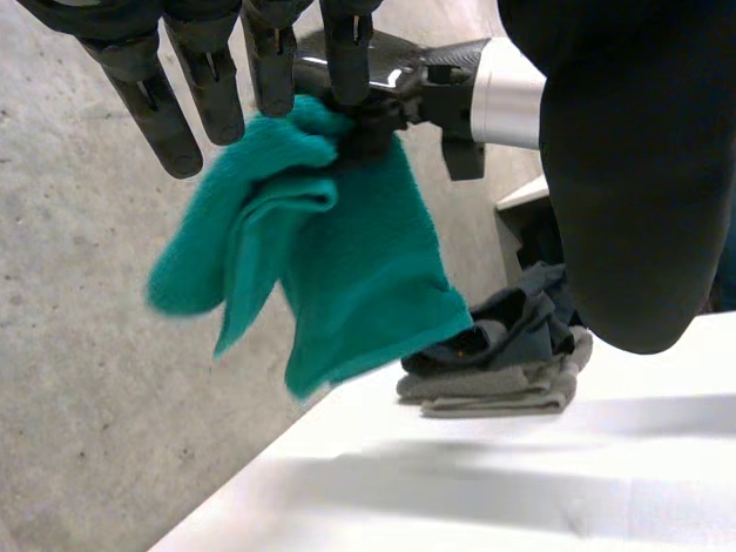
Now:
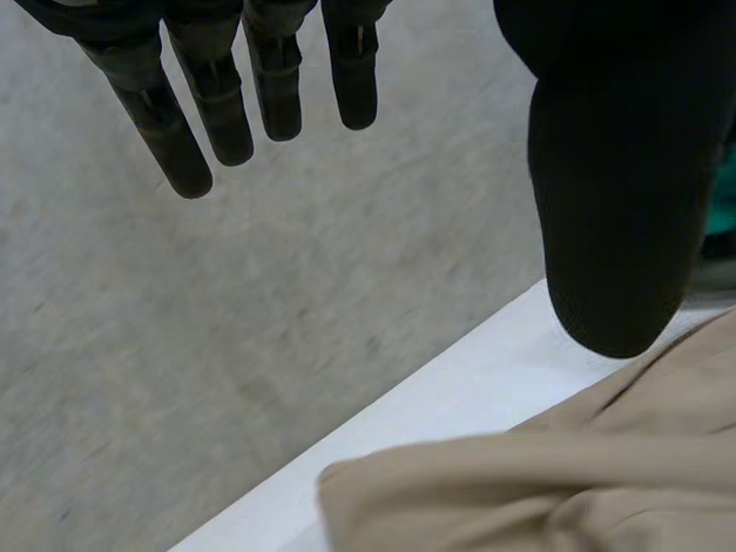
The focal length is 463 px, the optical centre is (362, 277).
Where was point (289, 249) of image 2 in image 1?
[95, 355]
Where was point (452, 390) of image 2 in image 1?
[270, 503]
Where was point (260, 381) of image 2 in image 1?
[43, 516]
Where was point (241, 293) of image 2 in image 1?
[28, 410]
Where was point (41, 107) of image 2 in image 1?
out of view
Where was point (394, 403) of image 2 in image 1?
[208, 520]
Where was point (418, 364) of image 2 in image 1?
[235, 469]
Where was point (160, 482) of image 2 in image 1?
out of view
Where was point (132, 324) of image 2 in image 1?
out of view
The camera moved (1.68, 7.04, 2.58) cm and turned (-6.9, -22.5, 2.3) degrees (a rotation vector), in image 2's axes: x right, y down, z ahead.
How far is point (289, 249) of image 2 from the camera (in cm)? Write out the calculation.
Match in image 1: (95, 355)
Lens distortion: small
Corrected for the turn = (95, 355) rotated by (6.9, 22.5, -2.3) degrees = (305, 298)
Disparity in y = 298 - 249 = 49 px
Pixels from centre = 298 - 277 = 21 px
Depth = (focal length * move down - pixels from centre * move ahead) / disparity = (463 * 7.04 - 21 * 2.58) / 49 = (3259.52 - 54.18) / 49 = 3205.34 / 49 = 65.4 cm
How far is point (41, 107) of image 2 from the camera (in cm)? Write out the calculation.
Match in image 1: out of view, so can't triangulate
Depth ≈ 53.7 cm
